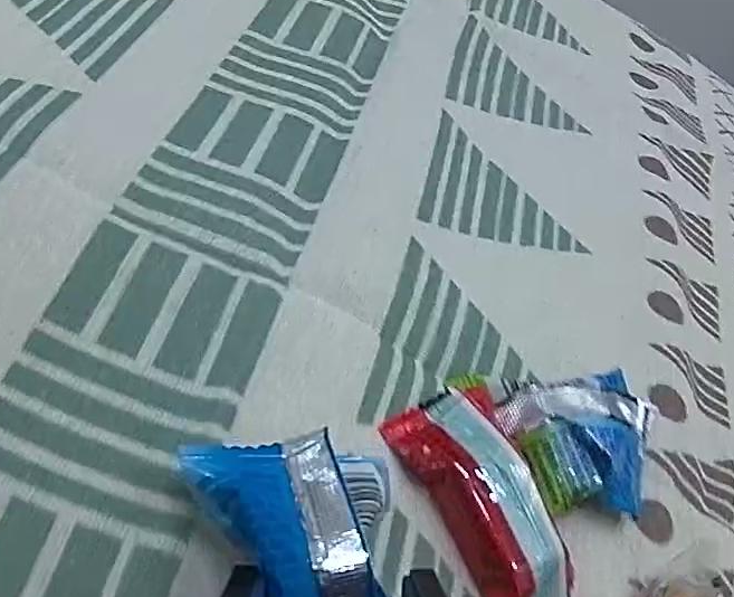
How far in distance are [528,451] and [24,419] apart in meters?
0.128

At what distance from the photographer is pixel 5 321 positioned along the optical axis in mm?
179

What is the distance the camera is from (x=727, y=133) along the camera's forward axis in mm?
435

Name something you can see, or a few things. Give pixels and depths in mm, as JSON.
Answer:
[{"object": "blue packet", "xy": [295, 540], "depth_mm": 137}, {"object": "patterned cloth", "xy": [237, 114], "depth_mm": 264}]

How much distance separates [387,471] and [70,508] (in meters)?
0.078

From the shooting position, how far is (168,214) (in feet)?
0.733

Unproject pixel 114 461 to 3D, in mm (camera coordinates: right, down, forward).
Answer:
(-54, 34, 171)

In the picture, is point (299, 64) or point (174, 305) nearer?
point (174, 305)

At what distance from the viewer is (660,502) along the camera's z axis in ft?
0.796

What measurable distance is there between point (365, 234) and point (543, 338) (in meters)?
0.065

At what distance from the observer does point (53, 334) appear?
0.184 m

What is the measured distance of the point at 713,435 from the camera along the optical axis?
0.899 feet

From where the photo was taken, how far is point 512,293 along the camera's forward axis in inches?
10.49

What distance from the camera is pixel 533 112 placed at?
348 mm

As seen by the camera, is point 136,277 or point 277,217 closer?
point 136,277

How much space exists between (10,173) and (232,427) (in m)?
0.092

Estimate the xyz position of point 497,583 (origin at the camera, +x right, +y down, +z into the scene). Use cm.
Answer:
(3.2, 6.9, 19.3)

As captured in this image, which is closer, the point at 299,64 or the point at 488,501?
the point at 488,501
